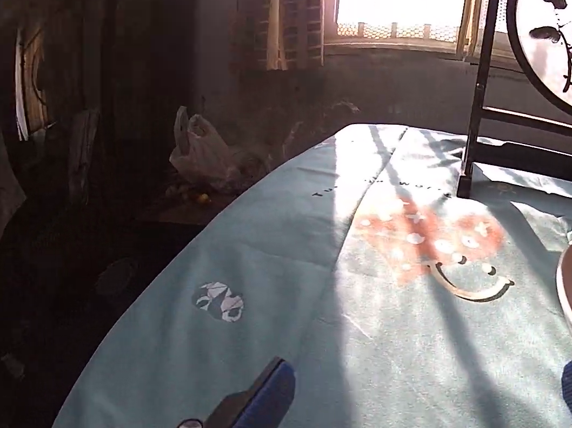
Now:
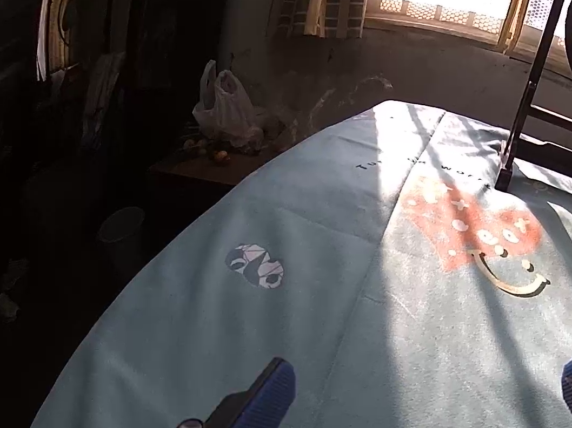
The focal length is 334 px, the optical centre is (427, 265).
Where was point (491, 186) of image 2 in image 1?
[451, 194]
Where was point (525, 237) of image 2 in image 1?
[486, 240]
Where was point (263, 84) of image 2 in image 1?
[236, 123]
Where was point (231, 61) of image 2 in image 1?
[203, 104]
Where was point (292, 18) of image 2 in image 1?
[254, 55]
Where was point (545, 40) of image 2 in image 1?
[486, 39]
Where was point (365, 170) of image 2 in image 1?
[320, 197]
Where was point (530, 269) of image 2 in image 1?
[492, 272]
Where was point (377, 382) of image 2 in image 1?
[331, 401]
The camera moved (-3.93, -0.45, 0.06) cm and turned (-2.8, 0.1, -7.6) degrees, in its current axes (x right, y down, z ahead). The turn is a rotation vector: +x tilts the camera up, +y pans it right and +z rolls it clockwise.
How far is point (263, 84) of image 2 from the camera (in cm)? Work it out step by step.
Match in image 1: (236, 123)
Lens distortion: too large to triangulate
Estimated depth ≈ 104.9 cm
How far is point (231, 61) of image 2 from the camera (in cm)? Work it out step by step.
Match in image 1: (203, 104)
Lens distortion: too large to triangulate
Estimated depth ≈ 100.2 cm
